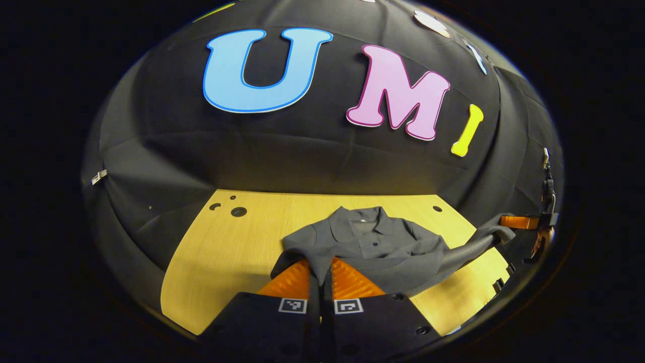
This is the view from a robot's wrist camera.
Input: closest to cam between the collar at (360, 222) and the grey garment at (375, 247)?
Output: grey garment
Input: distance camera the yellow wooden table at (226, 242)
[centimeters] Digits only.
Output: 35.6
Input: Can you tell me whether pixel (279, 162) or pixel (300, 100) is closer to the camera?
Output: pixel (300, 100)
Input: Give me the direct distance from the collar at (360, 222) to pixel (279, 162). [centimeters] Digits only.
Output: 34.1
Input: i need the depth for pixel (242, 289)
[centimeters] Digits only.
Output: 24.5
Input: Quick one: depth of pixel (452, 179) in centimeters? Digits only.
Output: 65.3
Input: What's the z-distance of pixel (352, 97) from the camera in centimeters? Digits only.
Output: 36.5
Input: How far is the grey garment at (375, 247) to the yellow wooden table at (226, 242) in centimeters? Digits only.
Output: 41.6
